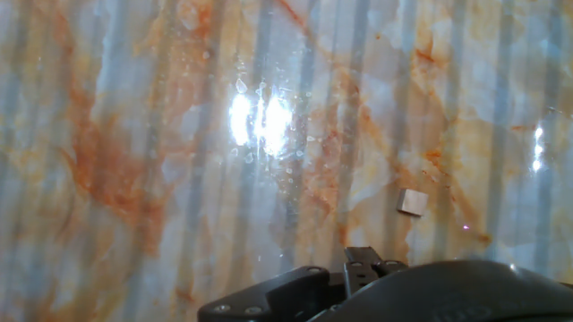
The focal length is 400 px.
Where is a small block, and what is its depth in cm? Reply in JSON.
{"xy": [412, 203], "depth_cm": 35.1}
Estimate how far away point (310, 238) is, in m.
0.370
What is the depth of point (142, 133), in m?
0.378
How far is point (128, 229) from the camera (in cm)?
37.2
